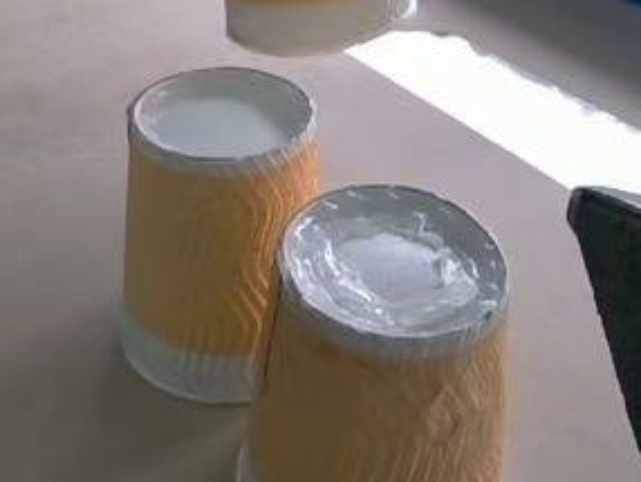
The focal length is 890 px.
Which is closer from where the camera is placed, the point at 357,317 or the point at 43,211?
the point at 357,317

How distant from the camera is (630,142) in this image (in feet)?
1.33

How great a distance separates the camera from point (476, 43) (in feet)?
1.54

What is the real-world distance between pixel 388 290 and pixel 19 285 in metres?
0.16

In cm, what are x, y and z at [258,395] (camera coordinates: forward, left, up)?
(23.6, 1.7, -4.0)

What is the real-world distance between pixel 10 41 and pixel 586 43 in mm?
302

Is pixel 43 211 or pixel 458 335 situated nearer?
pixel 458 335

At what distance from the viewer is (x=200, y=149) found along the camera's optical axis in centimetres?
24.4

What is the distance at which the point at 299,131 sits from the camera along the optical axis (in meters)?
0.25

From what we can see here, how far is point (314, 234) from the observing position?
0.22 meters

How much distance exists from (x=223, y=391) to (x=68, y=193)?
119 mm

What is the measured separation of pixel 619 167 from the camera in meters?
0.39

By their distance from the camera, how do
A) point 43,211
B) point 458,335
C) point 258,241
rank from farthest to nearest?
point 43,211 > point 258,241 > point 458,335

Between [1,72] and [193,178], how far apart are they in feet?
0.78

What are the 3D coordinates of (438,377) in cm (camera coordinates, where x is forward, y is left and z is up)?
(20.1, -2.4, -2.9)

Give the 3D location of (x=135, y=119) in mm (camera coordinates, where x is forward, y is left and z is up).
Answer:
(249, 53, 34)

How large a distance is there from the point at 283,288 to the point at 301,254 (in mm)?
11

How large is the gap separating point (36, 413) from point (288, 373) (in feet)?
0.34

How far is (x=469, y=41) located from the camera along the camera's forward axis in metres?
0.47

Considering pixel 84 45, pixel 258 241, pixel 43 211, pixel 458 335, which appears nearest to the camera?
pixel 458 335

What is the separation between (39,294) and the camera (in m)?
0.31

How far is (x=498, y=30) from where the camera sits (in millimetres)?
483

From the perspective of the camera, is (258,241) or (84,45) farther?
(84,45)
